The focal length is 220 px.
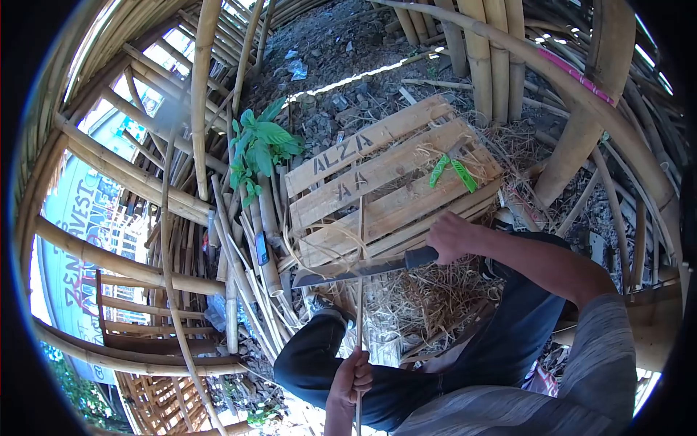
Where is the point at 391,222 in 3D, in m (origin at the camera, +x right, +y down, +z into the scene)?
(0.087, 0.020, 0.556)

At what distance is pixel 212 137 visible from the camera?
1655 millimetres

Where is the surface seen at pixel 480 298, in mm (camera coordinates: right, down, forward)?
(484, 330, 731)

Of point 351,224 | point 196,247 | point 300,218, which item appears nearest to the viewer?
point 351,224

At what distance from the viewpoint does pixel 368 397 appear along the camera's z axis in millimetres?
419

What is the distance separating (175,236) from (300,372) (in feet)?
4.65

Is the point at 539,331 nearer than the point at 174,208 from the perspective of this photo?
Yes

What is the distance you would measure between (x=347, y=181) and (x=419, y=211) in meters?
0.23

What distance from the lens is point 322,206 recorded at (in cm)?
64.0

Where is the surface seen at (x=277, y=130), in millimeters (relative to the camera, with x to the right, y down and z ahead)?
(-408, -431, 1043)

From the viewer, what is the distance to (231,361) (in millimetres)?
976

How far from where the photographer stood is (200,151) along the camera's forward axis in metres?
0.84

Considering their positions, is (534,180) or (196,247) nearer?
(534,180)

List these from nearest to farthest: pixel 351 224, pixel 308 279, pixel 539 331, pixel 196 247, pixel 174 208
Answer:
pixel 539 331, pixel 308 279, pixel 351 224, pixel 174 208, pixel 196 247

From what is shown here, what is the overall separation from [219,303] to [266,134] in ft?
3.34

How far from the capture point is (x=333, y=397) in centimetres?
31.3

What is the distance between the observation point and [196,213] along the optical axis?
1209 mm

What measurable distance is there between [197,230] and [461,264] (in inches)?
69.39

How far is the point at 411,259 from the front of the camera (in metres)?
0.44

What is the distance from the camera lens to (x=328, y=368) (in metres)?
0.43

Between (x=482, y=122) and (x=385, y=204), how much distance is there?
714mm

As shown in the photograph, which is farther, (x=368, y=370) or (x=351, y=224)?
(x=351, y=224)

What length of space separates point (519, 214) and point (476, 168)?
1.282 feet
